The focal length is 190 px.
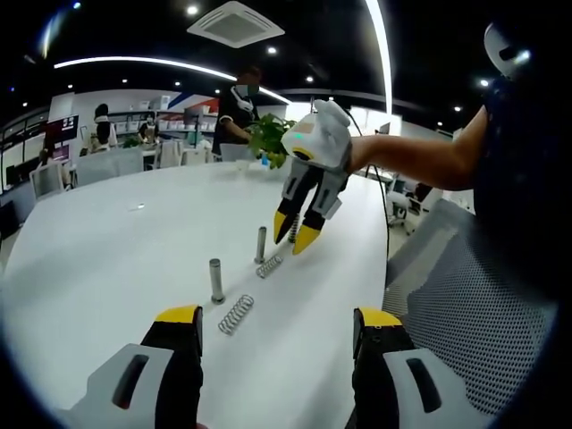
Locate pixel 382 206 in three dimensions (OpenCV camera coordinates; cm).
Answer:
(42.8, -6.4, 73.2)

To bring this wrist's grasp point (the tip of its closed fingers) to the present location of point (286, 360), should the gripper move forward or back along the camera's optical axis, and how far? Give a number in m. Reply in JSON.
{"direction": "forward", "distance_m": 0.027}

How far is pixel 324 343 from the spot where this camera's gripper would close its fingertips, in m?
0.093

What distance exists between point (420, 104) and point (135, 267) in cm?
541.7

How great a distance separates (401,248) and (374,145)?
205 millimetres

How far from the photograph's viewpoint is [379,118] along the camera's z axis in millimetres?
4098

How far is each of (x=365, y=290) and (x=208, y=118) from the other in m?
5.402

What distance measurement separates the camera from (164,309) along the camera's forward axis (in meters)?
0.167

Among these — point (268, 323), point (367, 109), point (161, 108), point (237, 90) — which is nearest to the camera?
point (268, 323)

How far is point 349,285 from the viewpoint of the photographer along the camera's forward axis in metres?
0.256

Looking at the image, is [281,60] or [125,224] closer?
[125,224]

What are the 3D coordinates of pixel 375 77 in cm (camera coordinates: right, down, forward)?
(210.3, -325.7, 293.8)

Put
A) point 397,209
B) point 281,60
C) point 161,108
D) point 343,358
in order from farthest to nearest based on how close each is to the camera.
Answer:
point 161,108
point 281,60
point 397,209
point 343,358

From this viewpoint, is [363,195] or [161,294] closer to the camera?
[161,294]

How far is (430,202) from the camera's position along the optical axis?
11.974 ft

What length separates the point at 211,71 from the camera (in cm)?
325.0

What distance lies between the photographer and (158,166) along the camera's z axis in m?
2.359

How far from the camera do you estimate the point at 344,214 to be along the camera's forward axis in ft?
1.798

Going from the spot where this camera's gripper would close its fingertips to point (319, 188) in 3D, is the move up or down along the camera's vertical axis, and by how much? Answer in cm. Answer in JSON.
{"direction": "up", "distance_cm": 10.3}

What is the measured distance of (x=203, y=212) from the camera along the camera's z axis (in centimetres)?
43.0

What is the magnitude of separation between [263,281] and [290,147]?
17.6cm

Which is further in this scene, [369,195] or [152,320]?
[369,195]

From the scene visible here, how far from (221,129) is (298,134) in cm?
136.3

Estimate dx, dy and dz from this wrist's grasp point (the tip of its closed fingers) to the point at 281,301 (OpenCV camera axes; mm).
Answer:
(-5, 39, 101)

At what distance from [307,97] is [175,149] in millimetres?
4223

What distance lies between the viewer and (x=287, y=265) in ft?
0.941

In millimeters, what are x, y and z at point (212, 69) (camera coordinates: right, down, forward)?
(-1694, -3682, 3221)
